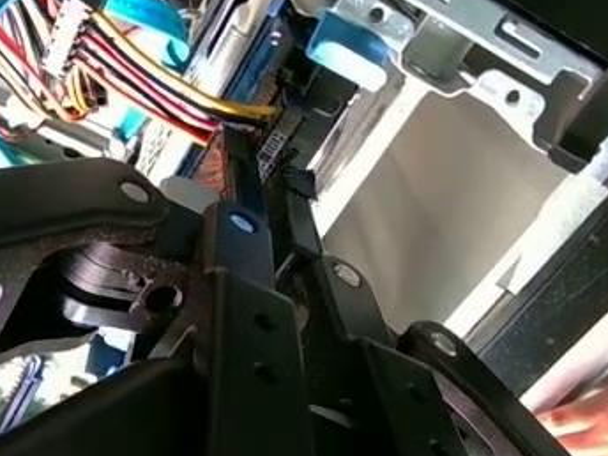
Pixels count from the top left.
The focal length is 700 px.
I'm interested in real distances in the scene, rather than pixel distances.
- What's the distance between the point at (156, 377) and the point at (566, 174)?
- 4.4 in
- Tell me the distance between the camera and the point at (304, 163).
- 6.5 in
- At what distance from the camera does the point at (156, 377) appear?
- 3.4 in
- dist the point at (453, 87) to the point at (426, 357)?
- 2.6 in
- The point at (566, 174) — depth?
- 6.4 in
